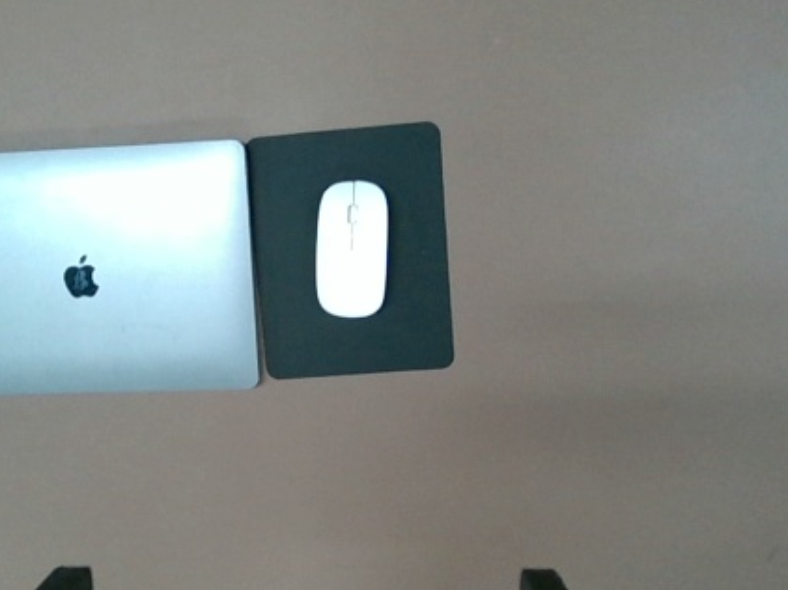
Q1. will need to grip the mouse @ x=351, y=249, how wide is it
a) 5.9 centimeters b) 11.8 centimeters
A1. a)

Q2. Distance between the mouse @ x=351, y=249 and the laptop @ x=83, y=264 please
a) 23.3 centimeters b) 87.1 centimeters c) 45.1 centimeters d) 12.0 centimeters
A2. a)

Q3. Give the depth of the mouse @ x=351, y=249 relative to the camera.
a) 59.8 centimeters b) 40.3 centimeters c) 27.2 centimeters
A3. a)

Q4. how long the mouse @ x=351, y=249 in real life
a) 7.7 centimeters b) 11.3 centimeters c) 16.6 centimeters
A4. b)

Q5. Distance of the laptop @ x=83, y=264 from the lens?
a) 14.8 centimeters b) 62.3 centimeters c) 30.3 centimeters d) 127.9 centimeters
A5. b)

